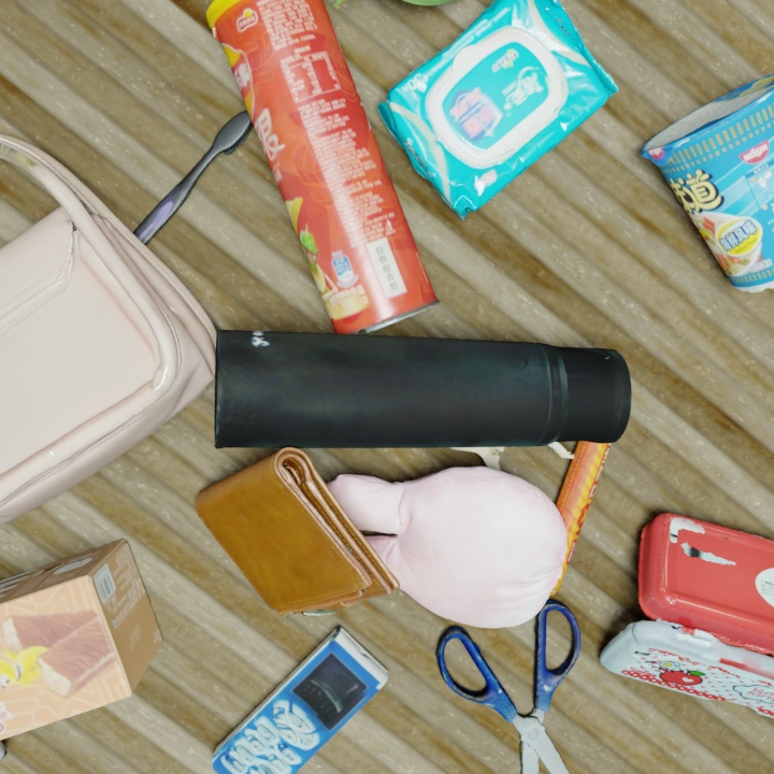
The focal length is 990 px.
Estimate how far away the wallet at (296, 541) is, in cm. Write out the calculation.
Opposite edges: (243, 468), (341, 608)
Physical size parallel to the image plane ≈ 10.4 cm
Apparent size = √((341 - 243)² + (608 - 468)²) = 171 px
Distance = focal length × physical size / apparent size = 990 × 10.4 / 171 = 60.2 cm
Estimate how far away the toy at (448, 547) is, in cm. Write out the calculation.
Opposite edges: (347, 517), (563, 518)
Physical size parallel to the image plane ≈ 13.7 cm
Apparent size = √((563 - 347)² + (518 - 517)²) = 216 px
Distance = focal length × physical size / apparent size = 990 × 13.7 / 216 = 62.8 cm
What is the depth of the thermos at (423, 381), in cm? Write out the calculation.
Opposite edges: (215, 389), (630, 389)
Physical size parallel to the image plane ≈ 25.0 cm
Apparent size = 630 - 215 = 415 px
Distance = focal length × physical size / apparent size = 990 × 25.0 / 415 = 59.6 cm
